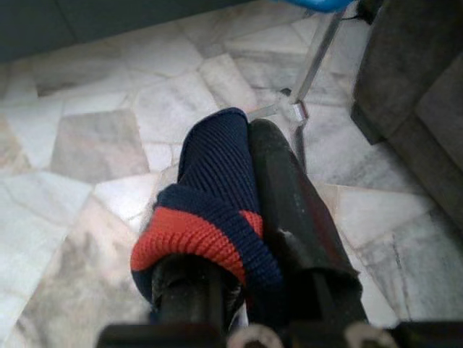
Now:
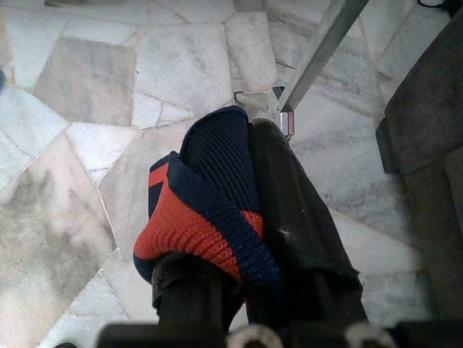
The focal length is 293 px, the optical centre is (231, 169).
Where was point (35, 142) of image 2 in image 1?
[66, 212]
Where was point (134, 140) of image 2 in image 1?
[157, 182]
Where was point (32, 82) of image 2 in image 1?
[47, 162]
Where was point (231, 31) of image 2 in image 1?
[206, 74]
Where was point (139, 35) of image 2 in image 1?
[130, 98]
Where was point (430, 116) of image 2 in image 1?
[391, 84]
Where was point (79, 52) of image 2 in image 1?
[82, 125]
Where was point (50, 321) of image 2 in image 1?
out of view
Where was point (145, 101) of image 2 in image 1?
[155, 148]
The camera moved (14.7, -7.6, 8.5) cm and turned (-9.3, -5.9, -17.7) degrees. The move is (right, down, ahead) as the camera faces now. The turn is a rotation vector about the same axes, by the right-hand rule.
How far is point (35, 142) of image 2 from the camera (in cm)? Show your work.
In image 1: (66, 212)
Lens distortion: small
With the camera's turn undone = (66, 212) rotated by (9.3, 5.9, 17.7) degrees = (105, 119)
Disparity in x = 105 − 35 = 70 px
Pixels from centre = 105 − 231 = -126 px
Depth = (focal length × move right − pixels from centre × move ahead) ÷ disparity = (293 × 14.7 − (-126) × 8.5) ÷ 70 = (4307.1 − (-1071)) ÷ 70 = 5378.1 ÷ 70 = 76.8 cm
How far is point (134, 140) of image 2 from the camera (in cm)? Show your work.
In image 1: (157, 182)
Lens distortion: small
With the camera's turn undone = (157, 182) rotated by (9.3, 5.9, 17.7) degrees = (194, 117)
Disparity in x = 194 − 134 = 60 px
Pixels from centre = 194 − 231 = -37 px
Depth = (focal length × move right − pixels from centre × move ahead) ÷ disparity = (293 × 14.7 − (-37) × 8.5) ÷ 60 = (4307.1 − (-314.5)) ÷ 60 = 4621.6 ÷ 60 = 77.0 cm
